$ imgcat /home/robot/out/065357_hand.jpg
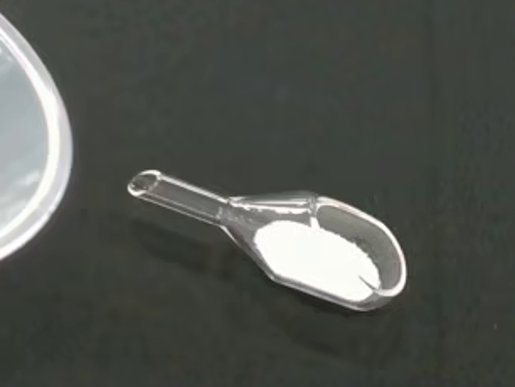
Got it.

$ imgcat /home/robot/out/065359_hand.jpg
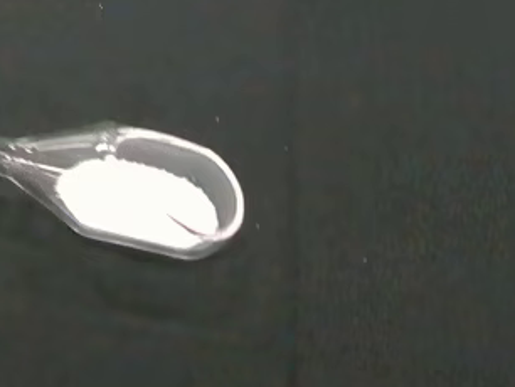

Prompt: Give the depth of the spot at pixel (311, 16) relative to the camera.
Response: 39.6 centimetres.

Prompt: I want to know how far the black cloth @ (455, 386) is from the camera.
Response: 32.4 centimetres.

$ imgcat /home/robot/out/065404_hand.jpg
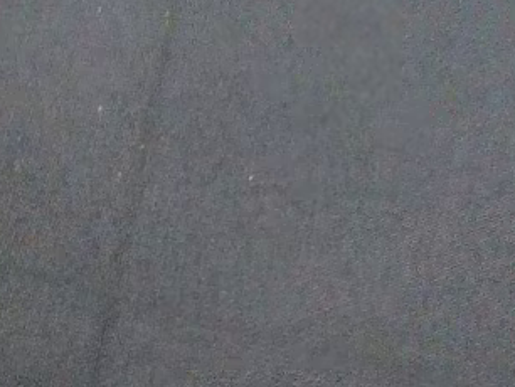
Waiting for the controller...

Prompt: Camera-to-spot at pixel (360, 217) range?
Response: 24.6 centimetres.

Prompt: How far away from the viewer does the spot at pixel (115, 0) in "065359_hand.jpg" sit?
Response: 37.0 centimetres.

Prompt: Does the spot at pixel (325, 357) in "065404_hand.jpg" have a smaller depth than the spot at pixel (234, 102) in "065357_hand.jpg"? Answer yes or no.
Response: Yes.

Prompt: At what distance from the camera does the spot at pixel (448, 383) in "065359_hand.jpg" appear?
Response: 32.5 centimetres.

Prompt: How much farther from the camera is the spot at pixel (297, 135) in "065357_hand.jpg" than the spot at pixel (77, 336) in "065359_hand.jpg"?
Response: 13.4 centimetres.

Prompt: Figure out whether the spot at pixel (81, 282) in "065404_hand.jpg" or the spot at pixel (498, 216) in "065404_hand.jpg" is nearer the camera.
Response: The spot at pixel (81, 282) in "065404_hand.jpg".

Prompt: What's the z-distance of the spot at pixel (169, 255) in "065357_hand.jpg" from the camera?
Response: 36.9 centimetres.

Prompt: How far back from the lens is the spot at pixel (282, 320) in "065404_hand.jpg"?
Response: 22.4 centimetres.

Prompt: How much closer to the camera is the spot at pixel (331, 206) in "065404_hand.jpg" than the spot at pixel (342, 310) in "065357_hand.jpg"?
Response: 13.9 centimetres.

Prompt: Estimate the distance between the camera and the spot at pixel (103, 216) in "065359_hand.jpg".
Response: 31.6 centimetres.

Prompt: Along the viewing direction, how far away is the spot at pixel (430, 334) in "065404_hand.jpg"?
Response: 23.6 centimetres.

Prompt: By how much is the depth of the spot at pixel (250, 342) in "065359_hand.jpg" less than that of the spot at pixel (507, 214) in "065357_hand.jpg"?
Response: 13.7 centimetres.

